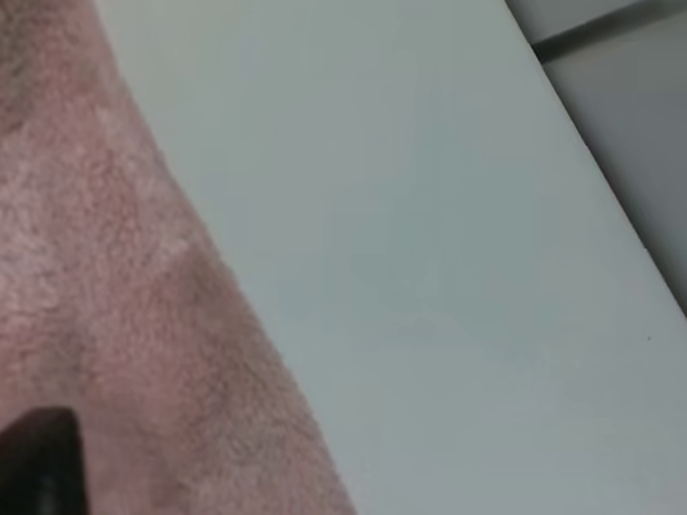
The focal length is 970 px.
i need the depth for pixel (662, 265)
Somewhere near 291 mm.
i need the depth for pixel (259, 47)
Somewhere near 229 mm.
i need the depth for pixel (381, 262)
Somewhere near 242 mm.
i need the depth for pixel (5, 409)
Somewhere near 181 mm.
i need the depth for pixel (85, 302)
Somewhere near 188 mm.
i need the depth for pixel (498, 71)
Somewhere near 267 mm.
